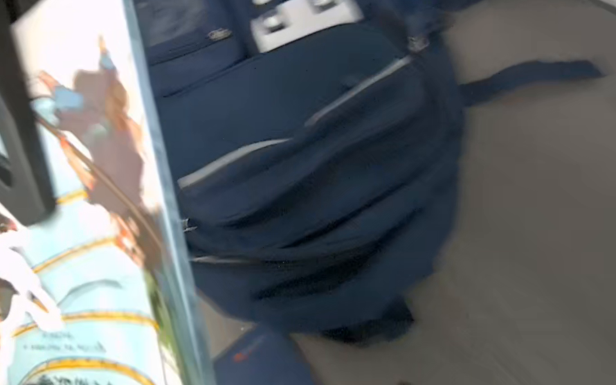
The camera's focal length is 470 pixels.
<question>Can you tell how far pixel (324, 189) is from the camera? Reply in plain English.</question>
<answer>Around 389 millimetres.</answer>
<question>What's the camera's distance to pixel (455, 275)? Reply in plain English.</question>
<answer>Roughly 427 millimetres.</answer>
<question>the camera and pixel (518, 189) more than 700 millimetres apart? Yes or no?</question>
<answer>no</answer>
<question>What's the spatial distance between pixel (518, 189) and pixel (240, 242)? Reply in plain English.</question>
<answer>251 millimetres or so.</answer>
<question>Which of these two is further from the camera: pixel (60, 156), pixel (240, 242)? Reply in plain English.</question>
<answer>Pixel (240, 242) lies farther out.</answer>
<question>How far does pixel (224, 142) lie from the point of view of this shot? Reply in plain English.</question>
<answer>That's 424 millimetres.</answer>
